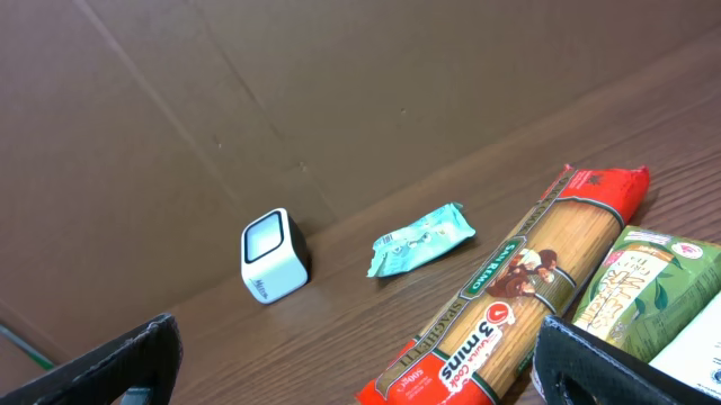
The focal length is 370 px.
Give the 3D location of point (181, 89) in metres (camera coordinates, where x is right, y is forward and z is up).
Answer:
(-0.289, 0.600, 0.185)

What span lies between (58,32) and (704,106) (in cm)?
88.5

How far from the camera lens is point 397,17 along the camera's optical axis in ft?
1.77

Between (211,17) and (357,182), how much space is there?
1.143 feet

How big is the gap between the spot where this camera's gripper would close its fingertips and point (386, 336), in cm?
28.9

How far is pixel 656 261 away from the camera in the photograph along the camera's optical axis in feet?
0.74

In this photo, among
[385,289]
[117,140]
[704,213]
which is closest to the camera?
[704,213]

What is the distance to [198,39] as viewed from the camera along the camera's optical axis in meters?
0.57

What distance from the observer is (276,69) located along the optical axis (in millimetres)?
581

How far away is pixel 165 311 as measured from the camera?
795mm

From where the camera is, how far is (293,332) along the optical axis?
0.46 m

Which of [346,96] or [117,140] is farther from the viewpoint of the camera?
[117,140]

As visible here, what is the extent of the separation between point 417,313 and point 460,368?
0.381ft

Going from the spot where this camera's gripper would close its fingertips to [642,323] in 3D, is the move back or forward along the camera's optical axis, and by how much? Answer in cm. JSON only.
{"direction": "forward", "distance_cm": 11.3}

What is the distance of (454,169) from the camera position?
599mm

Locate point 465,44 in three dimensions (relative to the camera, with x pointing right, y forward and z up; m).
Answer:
(0.164, 0.549, 0.237)

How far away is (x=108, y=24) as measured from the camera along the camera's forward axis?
563 millimetres

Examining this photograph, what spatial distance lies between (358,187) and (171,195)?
0.35 m

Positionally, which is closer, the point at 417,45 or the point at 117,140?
the point at 417,45

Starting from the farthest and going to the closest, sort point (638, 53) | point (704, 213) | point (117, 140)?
point (117, 140) > point (638, 53) > point (704, 213)

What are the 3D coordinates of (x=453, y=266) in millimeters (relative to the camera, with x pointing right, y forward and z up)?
(105, 400, -71)

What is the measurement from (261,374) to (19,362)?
0.88 m

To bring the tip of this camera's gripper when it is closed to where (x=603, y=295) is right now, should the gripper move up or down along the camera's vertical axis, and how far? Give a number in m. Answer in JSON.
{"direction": "down", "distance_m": 0.022}

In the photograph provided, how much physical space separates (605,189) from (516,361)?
17.5 centimetres

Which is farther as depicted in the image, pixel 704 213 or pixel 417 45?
pixel 417 45

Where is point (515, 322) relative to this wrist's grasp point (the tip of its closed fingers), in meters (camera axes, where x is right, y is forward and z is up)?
(0.114, 0.167, -0.053)

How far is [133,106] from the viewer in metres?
0.61
